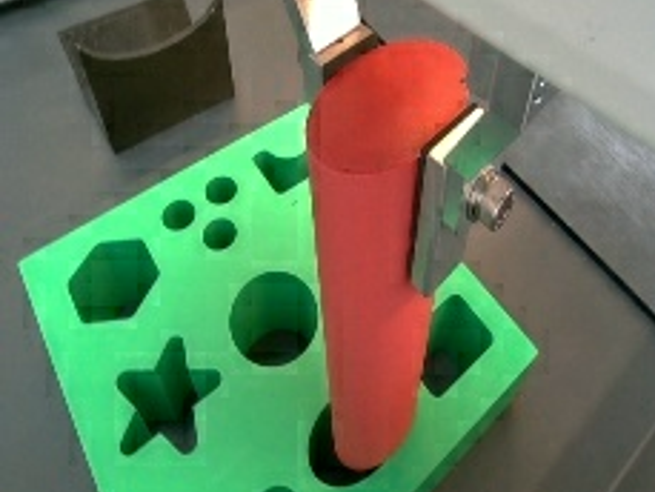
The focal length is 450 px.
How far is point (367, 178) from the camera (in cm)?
12.2
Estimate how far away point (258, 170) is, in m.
0.324
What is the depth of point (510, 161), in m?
0.409
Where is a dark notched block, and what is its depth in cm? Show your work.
Location: (147, 67)
Opposite edges: (135, 6), (184, 119)
Size in the image = √((184 - 135)² + (119 - 6)²) = 123 px
True size ≈ 11.1 cm
Depth = focal length × true size / size in the image = 450 × 11.1 / 123 = 40.6 cm
